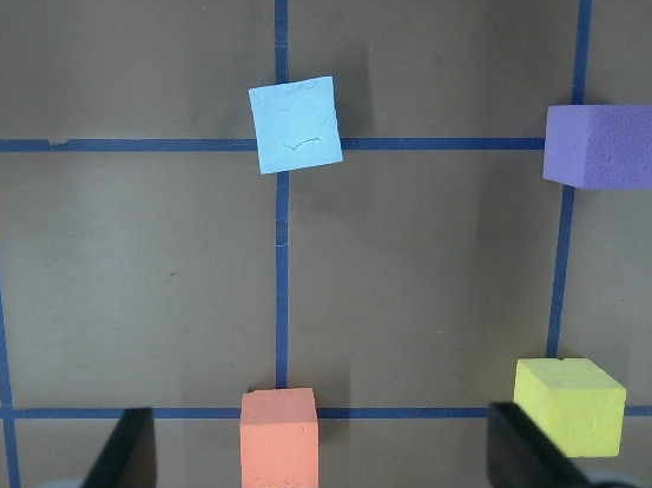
Prompt: Viewed from the camera, which direction does the yellow block @ (567, 407) move if it trades places with the orange block @ (280, 439): left or right?
(1) left
(2) right
Response: 1

Prompt: If this photo were printed on clear film and viewed from the back, would the yellow block @ (567, 407) be on the left or right of the orange block @ (280, 439)?
(1) left
(2) right
Response: 1

